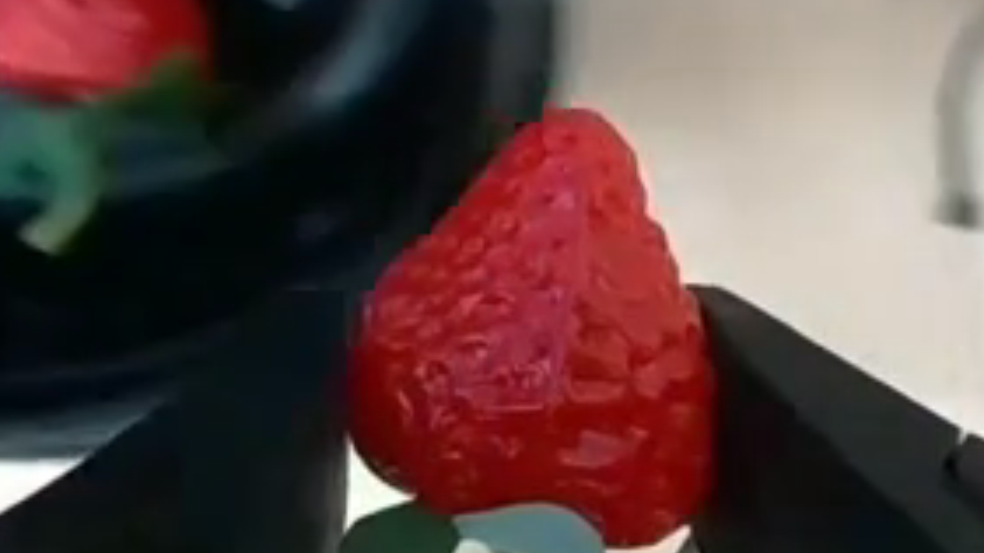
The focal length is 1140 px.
Prompt: Find the distance between the strawberry at (530, 365) and the camera. A rough figure will do.
Response: 81 millimetres

Prompt: Give your best guess for how wide the strawberry at (530, 365) is. A rough figure will do.
Response: 26 millimetres

